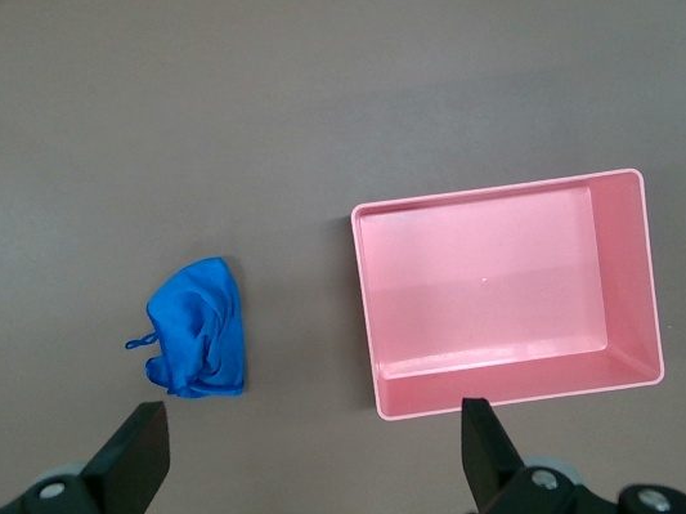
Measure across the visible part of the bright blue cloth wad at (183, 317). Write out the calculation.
Real span ≈ 16.4 cm
Edges: (182, 269), (187, 397)
Span in the image = sqrt((187 - 182)^2 + (397 - 269)^2) = 128 px
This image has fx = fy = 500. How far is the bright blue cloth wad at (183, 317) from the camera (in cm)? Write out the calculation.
Depth = focal length * real span / span in the image = 500 * 16.4 / 128 = 64.1 cm
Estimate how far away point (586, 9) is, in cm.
63.4
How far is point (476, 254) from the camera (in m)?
0.65
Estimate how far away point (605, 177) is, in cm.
58.7
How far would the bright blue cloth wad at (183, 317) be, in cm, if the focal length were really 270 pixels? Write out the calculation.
Depth = focal length * real span / span in the image = 270 * 16.4 / 128 = 34.6 cm
